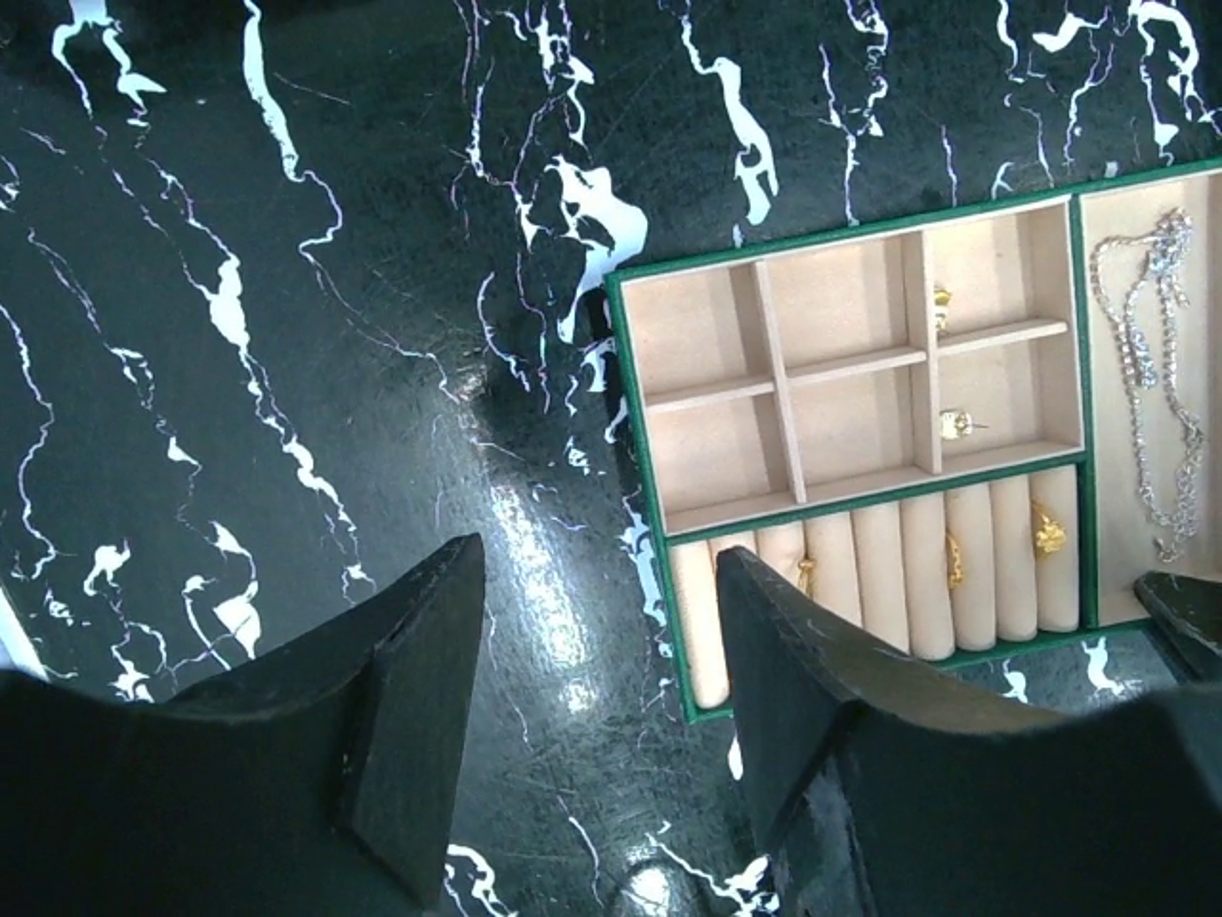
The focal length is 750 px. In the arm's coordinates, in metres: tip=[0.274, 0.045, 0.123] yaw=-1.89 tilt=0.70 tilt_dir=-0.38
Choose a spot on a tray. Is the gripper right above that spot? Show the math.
Tray: at (711, 455)
Going straight down, the gripper lands at: (588, 465)
Error right in the image ≈ 0.042 m
Error up in the image ≈ 0.004 m
Image right, in the arm's axes = (cos(yaw), sin(yaw)) = (cos(-1.89), sin(-1.89)) = (-0.314, -0.949)
Image up, in the arm's axes = (-sin(yaw), cos(yaw)) = (0.949, -0.314)
Move = error right × image right + error up × image up = 0.042 × (-0.314, -0.949) + 0.004 × (0.949, -0.314) = (-0.009, -0.041) m
New position = tip + move = (0.274, 0.045) + (-0.009, -0.041) = (0.265, 0.004) m
Distance to move = √((-0.009)² + (-0.041)²) = 0.042 m
Lined up (within 0.02 m)? 0.042 ≥ 0.02, so no
